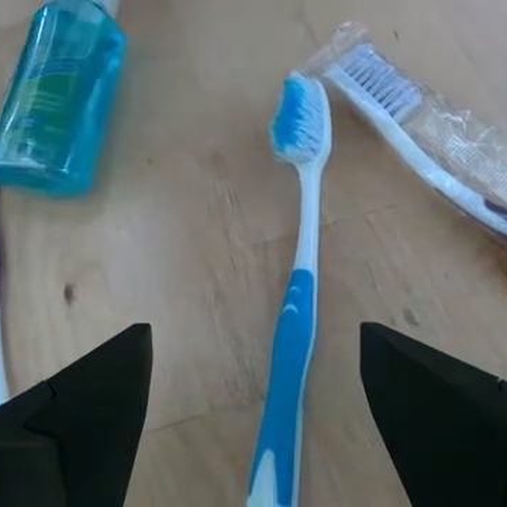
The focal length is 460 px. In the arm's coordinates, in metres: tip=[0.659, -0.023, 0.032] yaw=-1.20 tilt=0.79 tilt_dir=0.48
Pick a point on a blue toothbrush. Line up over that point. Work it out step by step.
Blue toothbrush: at (297, 282)
Going straight down, the gripper lands at: (254, 358)
Gap right in the image ≈ 0.014 m
Gap up in the image ≈ 0.019 m
Image right, in the arm's axes = (cos(yaw), sin(yaw)) = (cos(-1.20), sin(-1.20)) = (0.362, -0.932)
Image up, in the arm's axes = (-sin(yaw), cos(yaw)) = (0.932, 0.362)
Move = gap right × image right + gap up × image up = 0.014 × (0.362, -0.932) + 0.019 × (0.932, 0.362) = (0.023, -0.006) m
New position = tip + move = (0.659, -0.023) + (0.023, -0.006) = (0.682, -0.029) m
Distance to move = √(0.023² + (-0.006)²) = 0.024 m
Lined up to begin with (within 0.02 m)? 0.024 ≥ 0.02, so no
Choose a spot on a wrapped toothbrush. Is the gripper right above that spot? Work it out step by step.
Wrapped toothbrush: at (500, 183)
Going straight down, the gripper lands at: (254, 358)
Gap right in the image ≈ 0.073 m
Gap up in the image ≈ 0.045 m
Image right, in the arm's axes = (cos(yaw), sin(yaw)) = (cos(-1.20), sin(-1.20)) = (0.362, -0.932)
Image up, in the arm's axes = (-sin(yaw), cos(yaw)) = (0.932, 0.362)
Move = gap right × image right + gap up × image up = 0.073 × (0.362, -0.932) + 0.045 × (0.932, 0.362) = (0.068, -0.052) m
New position = tip + move = (0.659, -0.023) + (0.068, -0.052) = (0.727, -0.075) m
Distance to move = √(0.068² + (-0.052)²) = 0.086 m
Lined up (within 0.02 m)? 0.086 ≥ 0.02, so no
